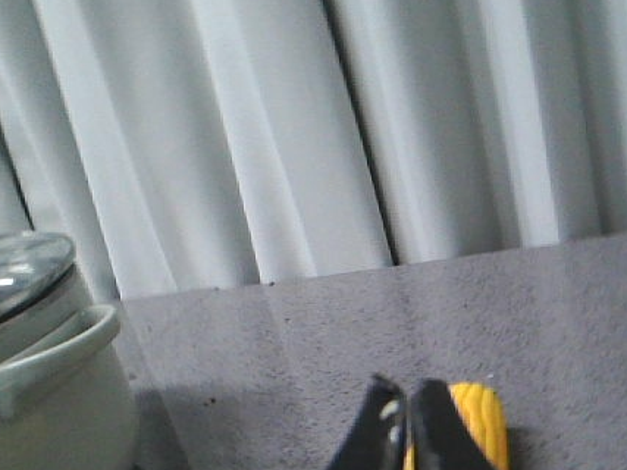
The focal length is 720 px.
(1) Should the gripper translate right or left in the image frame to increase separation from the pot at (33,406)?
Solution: right
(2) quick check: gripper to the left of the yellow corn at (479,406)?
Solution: yes
